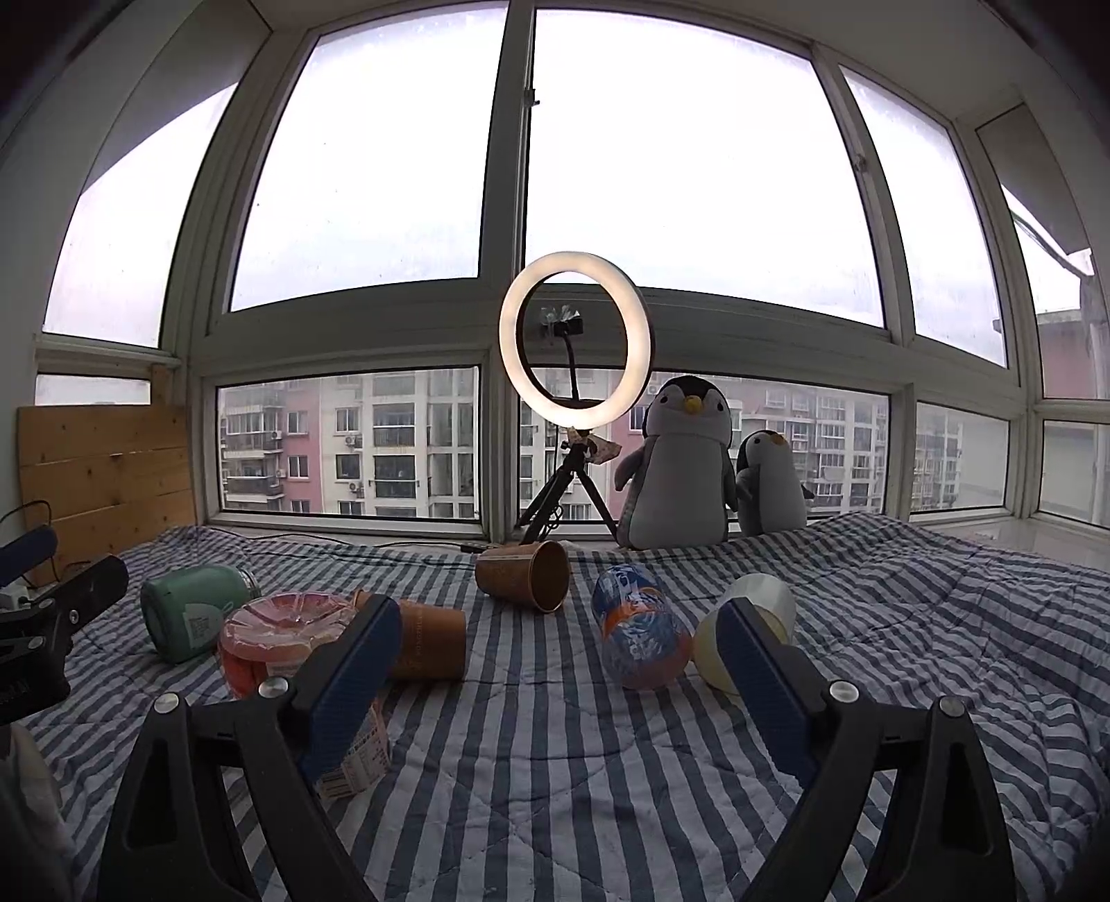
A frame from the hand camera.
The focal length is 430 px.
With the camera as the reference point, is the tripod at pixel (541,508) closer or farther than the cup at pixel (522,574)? farther
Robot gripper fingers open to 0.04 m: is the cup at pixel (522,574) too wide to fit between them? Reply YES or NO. YES
